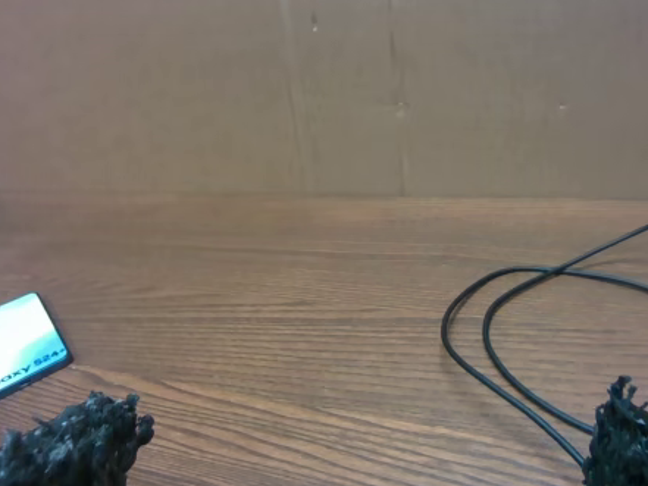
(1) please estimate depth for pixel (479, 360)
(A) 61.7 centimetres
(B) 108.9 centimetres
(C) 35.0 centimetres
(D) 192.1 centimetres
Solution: C
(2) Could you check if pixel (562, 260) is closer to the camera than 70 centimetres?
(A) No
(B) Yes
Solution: B
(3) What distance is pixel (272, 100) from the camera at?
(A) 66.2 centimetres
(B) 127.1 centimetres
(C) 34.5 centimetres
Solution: A
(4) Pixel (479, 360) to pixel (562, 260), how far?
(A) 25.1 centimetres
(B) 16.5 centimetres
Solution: B
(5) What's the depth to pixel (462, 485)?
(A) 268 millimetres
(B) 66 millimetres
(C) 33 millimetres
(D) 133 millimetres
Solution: A
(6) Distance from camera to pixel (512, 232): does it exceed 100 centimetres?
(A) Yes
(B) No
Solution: B
